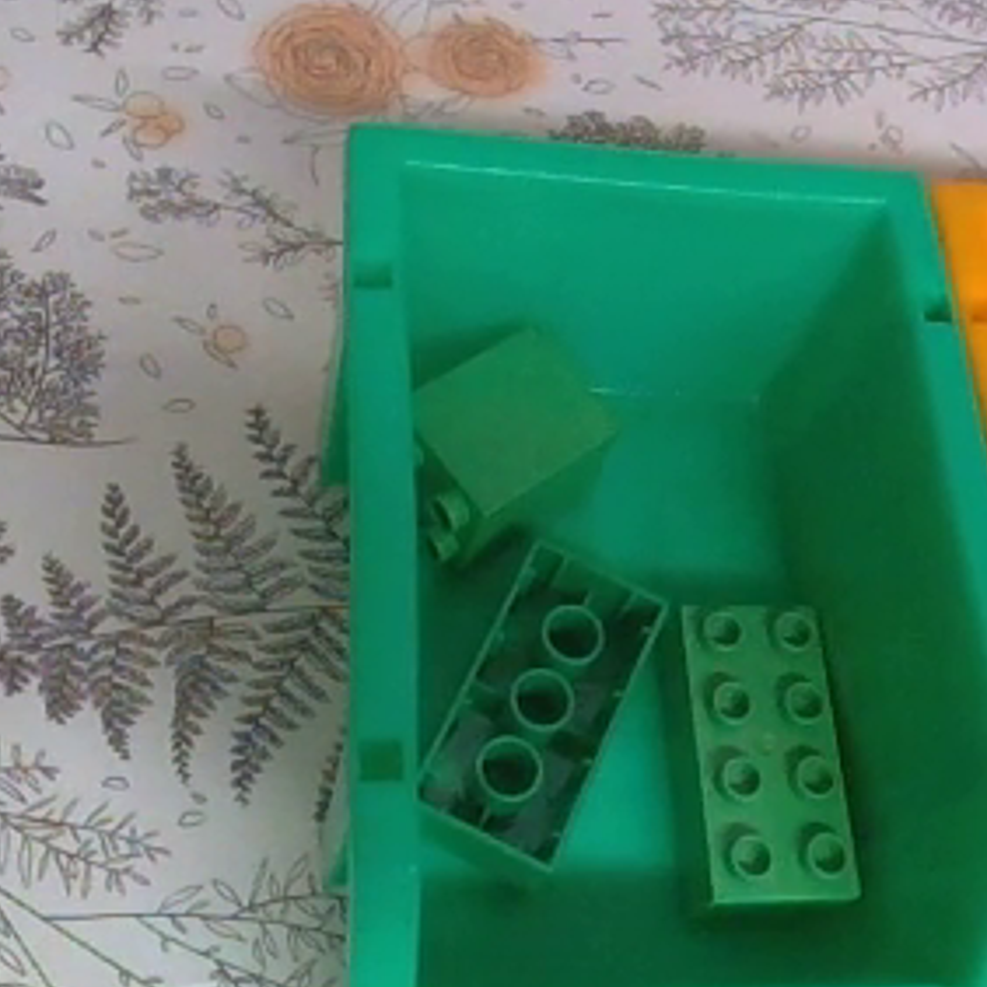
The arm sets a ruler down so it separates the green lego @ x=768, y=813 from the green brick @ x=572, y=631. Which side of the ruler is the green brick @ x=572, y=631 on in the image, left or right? Left.
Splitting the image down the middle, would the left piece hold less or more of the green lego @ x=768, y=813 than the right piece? Less.
